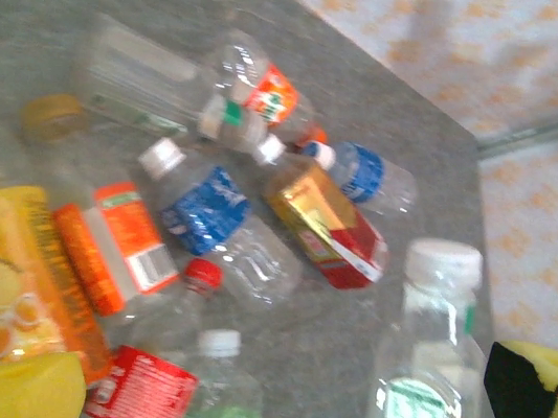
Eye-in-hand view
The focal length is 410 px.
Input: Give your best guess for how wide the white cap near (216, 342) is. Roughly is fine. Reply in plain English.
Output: 20 millimetres wide.
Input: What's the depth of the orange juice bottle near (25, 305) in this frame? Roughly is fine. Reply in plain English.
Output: Approximately 221 millimetres.
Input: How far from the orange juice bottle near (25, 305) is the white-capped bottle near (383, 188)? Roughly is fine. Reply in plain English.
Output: Just about 369 millimetres.
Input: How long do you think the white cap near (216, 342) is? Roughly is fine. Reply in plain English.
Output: Best guess, 32 millimetres.
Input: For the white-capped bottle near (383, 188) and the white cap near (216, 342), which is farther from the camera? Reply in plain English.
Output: Probably the white-capped bottle.
